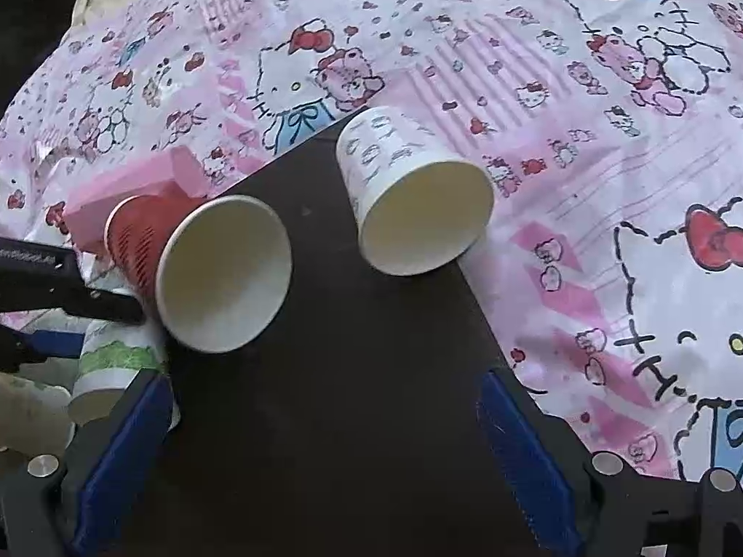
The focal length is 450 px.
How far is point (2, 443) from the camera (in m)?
0.255
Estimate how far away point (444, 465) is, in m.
0.188
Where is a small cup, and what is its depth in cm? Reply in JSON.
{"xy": [420, 201], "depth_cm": 19.8}
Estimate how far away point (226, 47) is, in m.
0.433
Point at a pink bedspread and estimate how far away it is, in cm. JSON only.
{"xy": [671, 80], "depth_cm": 19.1}
